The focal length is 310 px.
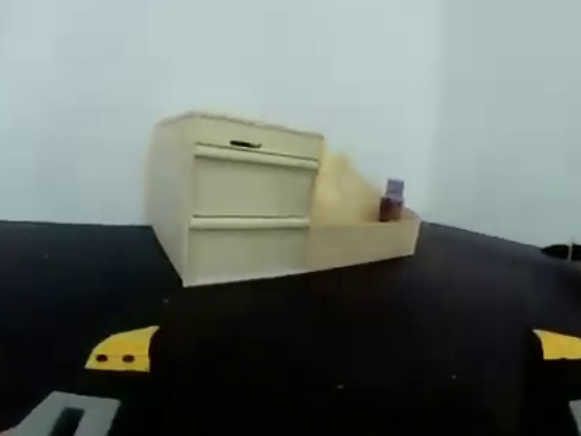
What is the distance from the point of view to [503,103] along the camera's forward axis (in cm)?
59.2

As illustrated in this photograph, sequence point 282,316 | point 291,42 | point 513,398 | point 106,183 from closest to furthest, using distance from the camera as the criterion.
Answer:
point 513,398 → point 282,316 → point 106,183 → point 291,42

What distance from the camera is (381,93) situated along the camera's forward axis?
0.62 m

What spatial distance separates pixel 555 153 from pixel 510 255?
0.950ft

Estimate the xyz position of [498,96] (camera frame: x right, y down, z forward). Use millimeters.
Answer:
(516, -305, 599)

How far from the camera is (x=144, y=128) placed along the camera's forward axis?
15.30 inches

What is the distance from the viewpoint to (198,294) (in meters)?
0.25

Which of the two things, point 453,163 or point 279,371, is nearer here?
point 279,371

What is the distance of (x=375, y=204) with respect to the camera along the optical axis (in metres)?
0.50

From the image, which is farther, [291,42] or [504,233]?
[504,233]

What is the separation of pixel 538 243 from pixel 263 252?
2.153 ft

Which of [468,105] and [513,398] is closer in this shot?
[513,398]

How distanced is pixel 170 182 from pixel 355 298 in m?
0.21

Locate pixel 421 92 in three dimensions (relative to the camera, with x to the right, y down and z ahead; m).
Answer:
(0.336, -0.329, 0.702)

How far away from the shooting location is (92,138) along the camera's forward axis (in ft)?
1.15

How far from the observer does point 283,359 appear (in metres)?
0.13

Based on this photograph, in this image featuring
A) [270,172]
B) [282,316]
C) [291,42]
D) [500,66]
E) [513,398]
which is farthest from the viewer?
[500,66]

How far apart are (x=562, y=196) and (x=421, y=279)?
1.617ft

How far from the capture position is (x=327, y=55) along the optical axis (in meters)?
0.52

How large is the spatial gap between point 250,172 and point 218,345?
166mm

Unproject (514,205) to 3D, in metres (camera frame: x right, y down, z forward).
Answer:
(0.537, -0.023, 0.599)

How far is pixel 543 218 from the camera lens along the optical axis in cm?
53.6

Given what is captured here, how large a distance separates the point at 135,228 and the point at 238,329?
1.046ft
